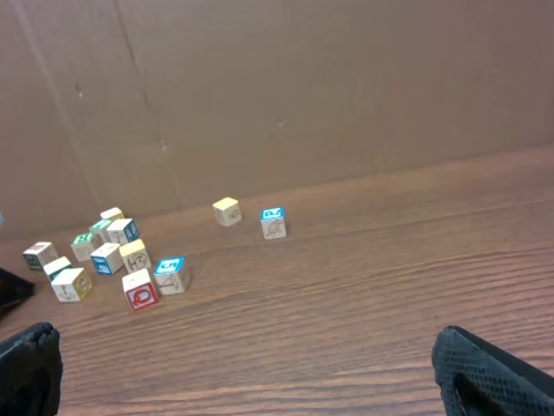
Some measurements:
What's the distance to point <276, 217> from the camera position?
I'd estimate 0.479 metres.

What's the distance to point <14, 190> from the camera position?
I'd estimate 0.623 metres.

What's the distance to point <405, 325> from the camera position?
I'd estimate 0.326 metres.

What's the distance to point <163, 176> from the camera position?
I'd estimate 0.614 metres.

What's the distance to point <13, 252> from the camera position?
I'd estimate 0.613 metres.

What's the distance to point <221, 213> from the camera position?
I'd estimate 0.538 metres.

